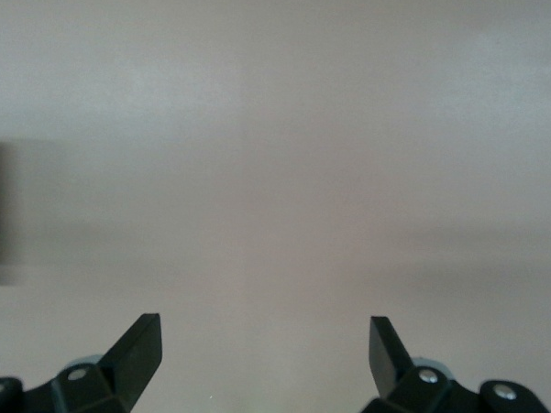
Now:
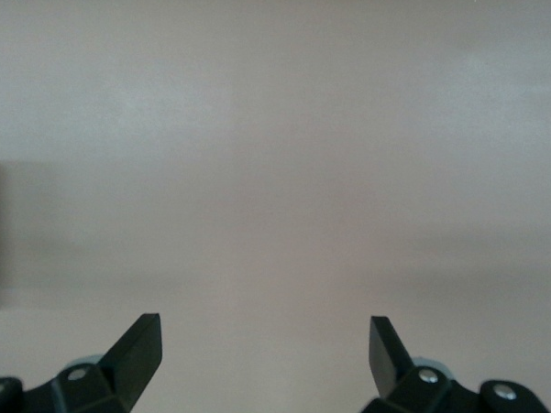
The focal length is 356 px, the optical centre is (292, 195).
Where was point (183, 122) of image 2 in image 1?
[192, 100]
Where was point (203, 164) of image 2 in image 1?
[211, 142]
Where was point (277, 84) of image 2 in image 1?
[286, 62]
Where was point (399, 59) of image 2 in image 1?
[409, 37]
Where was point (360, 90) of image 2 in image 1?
[370, 69]
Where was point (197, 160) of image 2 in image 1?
[206, 139]
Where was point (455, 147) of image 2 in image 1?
[463, 128]
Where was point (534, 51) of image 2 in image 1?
[547, 30]
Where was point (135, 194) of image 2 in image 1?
[143, 172]
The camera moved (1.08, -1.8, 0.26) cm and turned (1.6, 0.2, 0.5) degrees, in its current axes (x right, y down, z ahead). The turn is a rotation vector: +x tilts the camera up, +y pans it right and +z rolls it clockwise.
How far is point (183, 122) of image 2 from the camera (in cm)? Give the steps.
Match in image 1: (192, 100)
Lens distortion: small
With the camera's turn undone = (192, 100) rotated by (-1.6, -0.2, -0.5) degrees = (191, 111)
Parallax in y = 111 - 122 = -11 px
Pixels from centre = 111 - 195 = -84 px
Depth = (focal length * move down - pixels from centre * move ahead) / parallax = (356 * (-1.8) - (-84) * 0.26) / (-11) = (-640.8 - (-21.84)) / (-11) = -618.96 / (-11) = 56.3 cm
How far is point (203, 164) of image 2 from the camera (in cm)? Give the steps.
Match in image 1: (211, 142)
Lens distortion: small
With the camera's turn undone = (211, 142) rotated by (-1.6, -0.2, -0.5) degrees = (210, 153)
Parallax in y = 153 - 164 = -11 px
Pixels from centre = 153 - 195 = -42 px
Depth = (focal length * move down - pixels from centre * move ahead) / parallax = (356 * (-1.8) - (-42) * 0.26) / (-11) = (-640.8 - (-10.92)) / (-11) = -629.88 / (-11) = 57.3 cm
